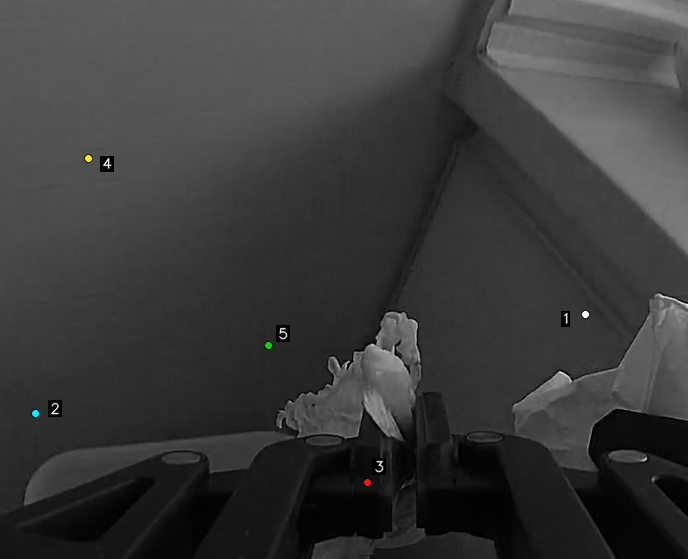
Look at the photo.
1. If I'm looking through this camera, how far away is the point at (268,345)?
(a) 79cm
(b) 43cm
(b) 43cm
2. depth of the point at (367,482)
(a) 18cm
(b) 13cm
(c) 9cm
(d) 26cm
(c) 9cm
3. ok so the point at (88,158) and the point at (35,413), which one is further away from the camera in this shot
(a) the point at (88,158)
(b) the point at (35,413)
(b) the point at (35,413)
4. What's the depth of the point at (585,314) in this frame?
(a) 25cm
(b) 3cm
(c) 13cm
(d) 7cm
(a) 25cm
